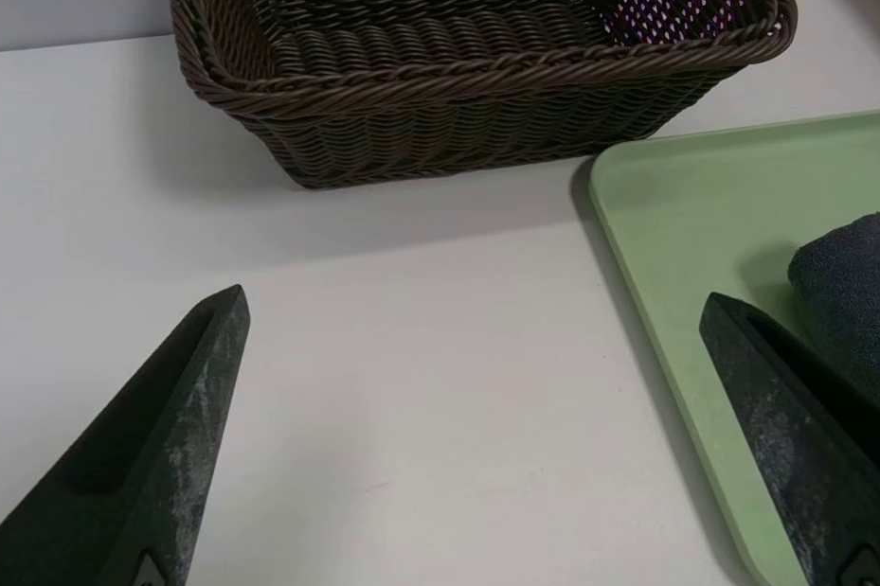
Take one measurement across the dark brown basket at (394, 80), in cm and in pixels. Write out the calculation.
True size ≈ 26.0 cm
Edges: (189, 85), (713, 85)
Apparent size = 713 - 189 = 524 px
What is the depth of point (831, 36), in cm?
45.3
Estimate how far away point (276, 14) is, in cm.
39.9
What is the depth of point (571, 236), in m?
0.351
